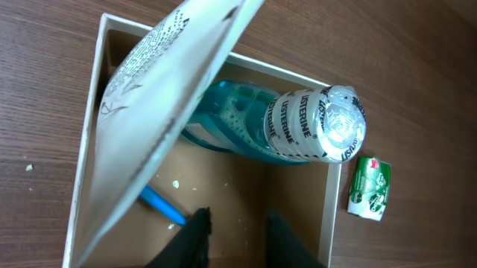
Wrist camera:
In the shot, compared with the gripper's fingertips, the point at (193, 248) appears lower.
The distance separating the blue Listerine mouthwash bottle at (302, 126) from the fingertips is 4 cm.
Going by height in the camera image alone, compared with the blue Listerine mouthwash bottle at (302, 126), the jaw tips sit lower.
